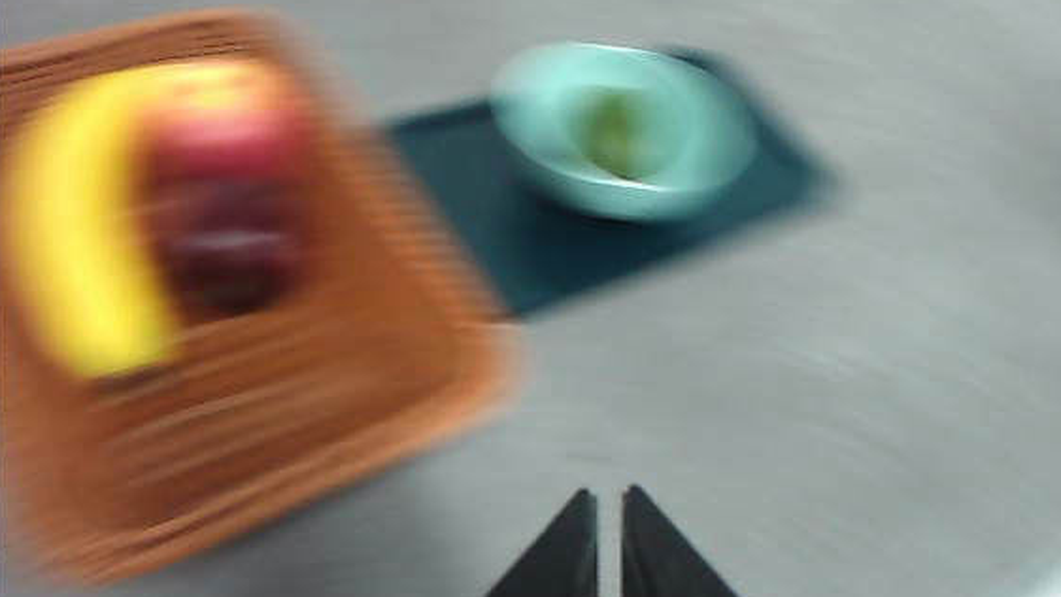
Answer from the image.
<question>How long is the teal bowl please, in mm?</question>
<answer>It comes to about 171 mm.</answer>
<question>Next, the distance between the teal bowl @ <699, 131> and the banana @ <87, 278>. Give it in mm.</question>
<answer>It's about 332 mm.</answer>
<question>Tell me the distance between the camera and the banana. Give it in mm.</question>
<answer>I'd estimate 376 mm.</answer>
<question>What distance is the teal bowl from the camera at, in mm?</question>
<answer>The teal bowl sits about 524 mm away.</answer>
